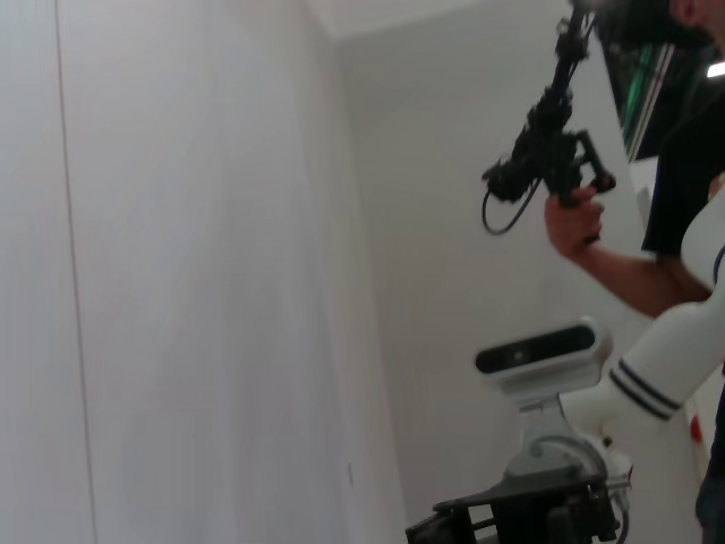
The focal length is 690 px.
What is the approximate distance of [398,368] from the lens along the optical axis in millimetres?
1696

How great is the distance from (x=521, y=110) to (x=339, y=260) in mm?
620

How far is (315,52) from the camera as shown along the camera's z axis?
163.4cm

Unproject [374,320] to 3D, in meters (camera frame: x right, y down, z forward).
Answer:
(0.047, 0.109, 1.674)

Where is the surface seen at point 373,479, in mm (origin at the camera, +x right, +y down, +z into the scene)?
(37, 421, 1423)

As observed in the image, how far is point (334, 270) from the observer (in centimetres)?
145.3

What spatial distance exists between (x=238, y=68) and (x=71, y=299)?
0.63 m

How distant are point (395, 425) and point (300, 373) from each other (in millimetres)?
577

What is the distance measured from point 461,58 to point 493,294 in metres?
0.61

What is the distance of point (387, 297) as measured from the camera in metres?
1.73

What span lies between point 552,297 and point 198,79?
97.7cm

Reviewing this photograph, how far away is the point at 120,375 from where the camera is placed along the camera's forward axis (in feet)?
2.35

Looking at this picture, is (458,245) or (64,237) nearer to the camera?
(64,237)

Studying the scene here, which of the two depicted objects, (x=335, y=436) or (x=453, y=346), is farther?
(x=453, y=346)

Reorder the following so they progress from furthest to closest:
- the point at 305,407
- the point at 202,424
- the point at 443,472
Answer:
the point at 443,472
the point at 305,407
the point at 202,424

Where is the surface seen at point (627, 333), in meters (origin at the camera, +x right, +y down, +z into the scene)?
(0.612, 0.132, 1.567)

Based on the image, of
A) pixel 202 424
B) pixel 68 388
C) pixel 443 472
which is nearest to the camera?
pixel 68 388

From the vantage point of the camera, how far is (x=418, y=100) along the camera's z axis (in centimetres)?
178.6

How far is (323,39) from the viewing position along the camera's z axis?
172.5cm

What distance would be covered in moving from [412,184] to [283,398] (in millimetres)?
837

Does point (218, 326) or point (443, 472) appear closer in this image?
point (218, 326)

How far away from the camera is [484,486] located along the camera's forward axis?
1.60 meters

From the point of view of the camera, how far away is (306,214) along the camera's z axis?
1351 millimetres
